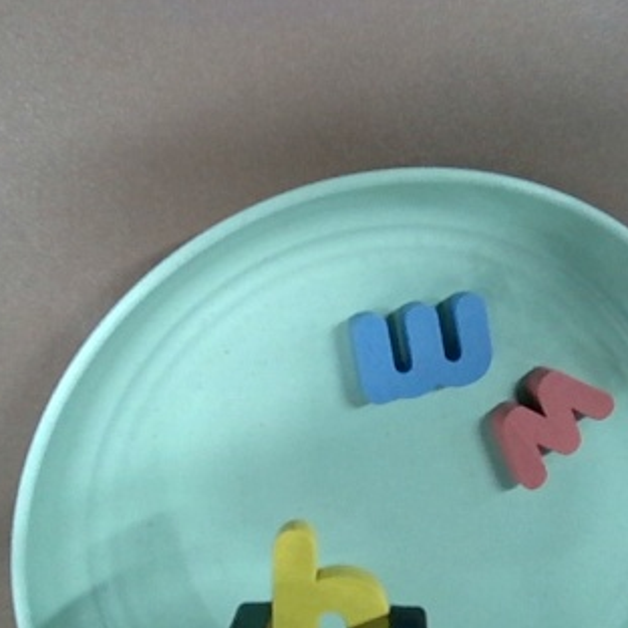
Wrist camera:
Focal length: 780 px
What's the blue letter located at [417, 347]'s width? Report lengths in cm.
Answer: 2.4 cm
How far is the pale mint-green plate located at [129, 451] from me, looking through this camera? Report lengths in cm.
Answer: 20.3 cm
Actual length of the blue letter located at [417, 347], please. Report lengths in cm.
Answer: 3.9 cm
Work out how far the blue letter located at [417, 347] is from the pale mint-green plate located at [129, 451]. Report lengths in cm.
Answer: 8.0 cm
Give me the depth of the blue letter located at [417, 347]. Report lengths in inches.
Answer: 8.1 in
